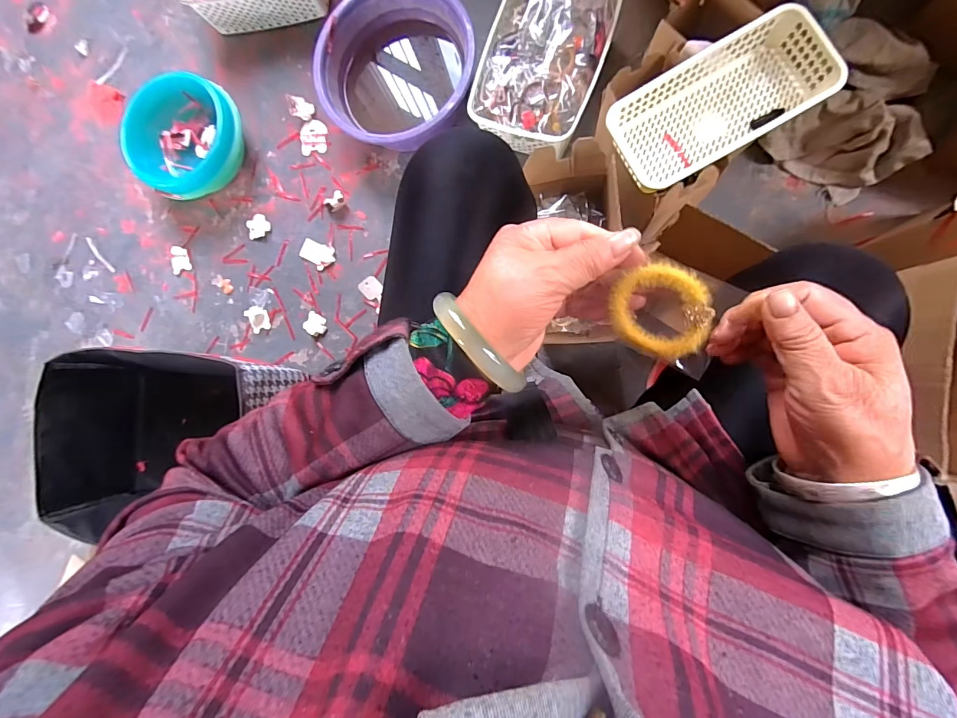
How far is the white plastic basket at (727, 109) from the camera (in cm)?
54.7
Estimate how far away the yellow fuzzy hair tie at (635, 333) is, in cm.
24.9
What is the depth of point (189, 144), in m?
0.79
